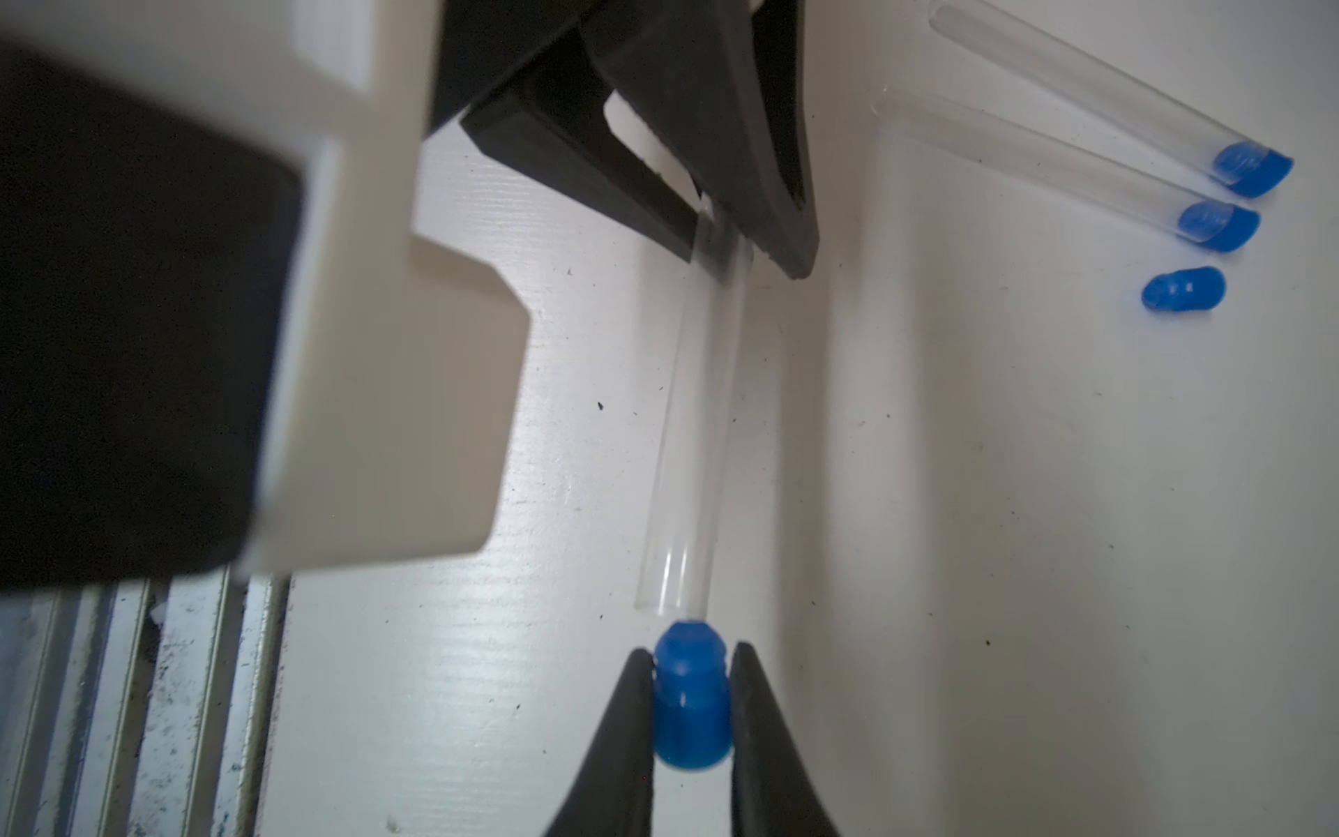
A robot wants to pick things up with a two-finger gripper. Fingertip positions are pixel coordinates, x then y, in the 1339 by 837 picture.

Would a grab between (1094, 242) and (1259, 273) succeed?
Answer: No

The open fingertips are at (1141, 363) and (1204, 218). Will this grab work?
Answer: No

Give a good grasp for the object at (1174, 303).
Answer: [[1163, 251], [1183, 340]]

